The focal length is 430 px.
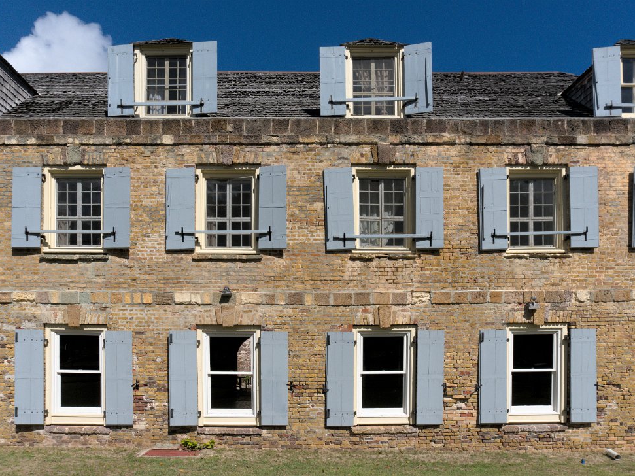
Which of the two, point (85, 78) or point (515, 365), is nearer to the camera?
point (515, 365)

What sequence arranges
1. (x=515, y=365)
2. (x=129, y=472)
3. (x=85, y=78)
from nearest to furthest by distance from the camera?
(x=129, y=472) < (x=515, y=365) < (x=85, y=78)

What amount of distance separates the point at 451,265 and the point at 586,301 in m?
2.77

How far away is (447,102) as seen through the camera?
10234mm

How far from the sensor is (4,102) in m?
9.76

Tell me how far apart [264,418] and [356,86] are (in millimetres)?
7064

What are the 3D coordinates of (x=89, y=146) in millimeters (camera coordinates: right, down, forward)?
(-4556, -1839, 8654)

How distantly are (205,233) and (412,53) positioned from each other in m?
5.59

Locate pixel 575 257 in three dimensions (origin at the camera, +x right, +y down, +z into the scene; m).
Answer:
(5.11, 0.38, 8.61)

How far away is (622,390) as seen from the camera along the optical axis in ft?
28.3

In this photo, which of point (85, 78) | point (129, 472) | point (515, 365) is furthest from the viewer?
point (85, 78)

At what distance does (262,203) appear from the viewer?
8505 millimetres

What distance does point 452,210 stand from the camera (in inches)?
340

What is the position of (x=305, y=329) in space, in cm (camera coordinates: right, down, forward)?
(-23, 180, 855)

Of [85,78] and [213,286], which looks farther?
[85,78]

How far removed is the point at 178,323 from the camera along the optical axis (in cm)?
855

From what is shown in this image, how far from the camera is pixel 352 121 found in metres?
8.66

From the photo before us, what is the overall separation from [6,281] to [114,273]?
2151 millimetres

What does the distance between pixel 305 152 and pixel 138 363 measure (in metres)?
5.33

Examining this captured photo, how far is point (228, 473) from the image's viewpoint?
24.8 feet

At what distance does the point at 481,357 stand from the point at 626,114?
19.4 feet

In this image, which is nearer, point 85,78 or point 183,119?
point 183,119

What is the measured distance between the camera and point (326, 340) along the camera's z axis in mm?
8493
